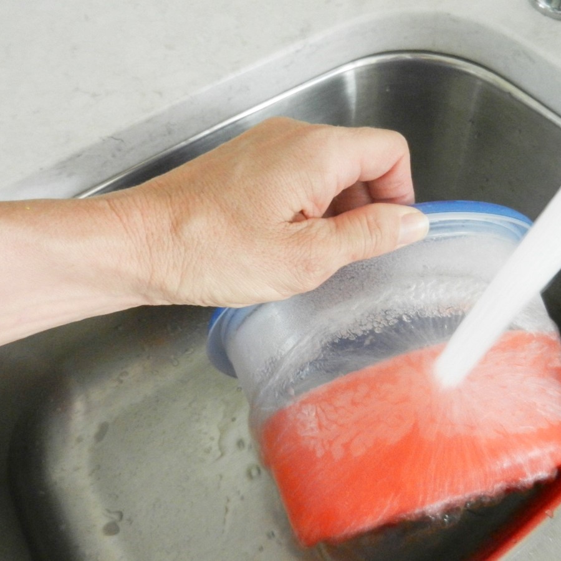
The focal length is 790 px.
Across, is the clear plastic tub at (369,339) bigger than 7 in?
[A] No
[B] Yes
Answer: [A] No
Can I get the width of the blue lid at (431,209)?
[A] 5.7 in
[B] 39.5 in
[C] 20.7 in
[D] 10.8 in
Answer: [A] 5.7 in
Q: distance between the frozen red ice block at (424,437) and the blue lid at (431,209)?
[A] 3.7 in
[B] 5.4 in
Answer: [A] 3.7 in
